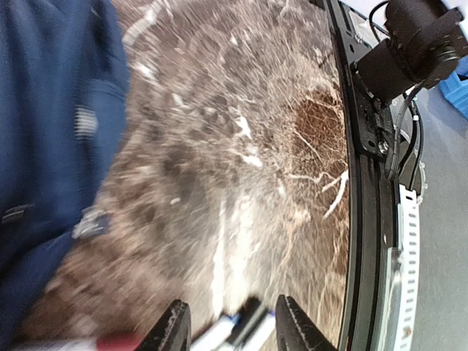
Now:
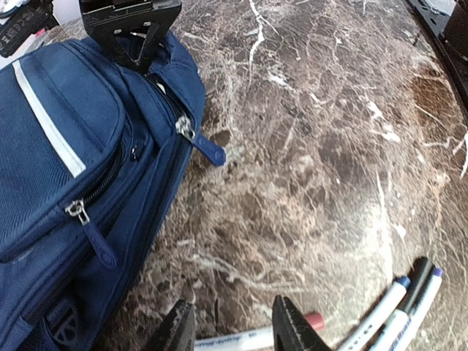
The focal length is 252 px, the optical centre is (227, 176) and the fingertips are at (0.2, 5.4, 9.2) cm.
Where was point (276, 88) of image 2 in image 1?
[136, 79]
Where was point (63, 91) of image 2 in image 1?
out of view
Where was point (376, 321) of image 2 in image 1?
[203, 349]
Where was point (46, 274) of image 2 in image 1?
out of view
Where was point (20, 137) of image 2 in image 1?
out of view
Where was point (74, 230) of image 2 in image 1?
out of view
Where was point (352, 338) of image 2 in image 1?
out of view
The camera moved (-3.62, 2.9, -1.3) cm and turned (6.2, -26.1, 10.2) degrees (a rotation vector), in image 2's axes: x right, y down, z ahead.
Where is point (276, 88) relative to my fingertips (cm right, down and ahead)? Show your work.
Same point in image 1: (136, 79)
Lens distortion: too large to triangulate
Depth by eye ≈ 20.8 cm
Right of the camera ≈ 4.2 cm
Down from the camera ≈ -7.6 cm
From the fingertips = (right, down, depth) - fingertips = (4.2, -7.6, 20.8) - (0.2, 5.4, 9.2) = (4.0, -13.0, 11.6) cm
Between the fingers? no
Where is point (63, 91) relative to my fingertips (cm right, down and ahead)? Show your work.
Same point in image 1: out of view, so can't triangulate
Depth by eye ≈ 16.1 cm
Right of the camera ≈ -12.9 cm
Down from the camera ≈ -6.7 cm
From the fingertips = (right, down, depth) - fingertips = (-12.9, -6.7, 16.1) - (0.2, 5.4, 9.2) = (-13.1, -12.1, 6.9) cm
Between the fingers? no
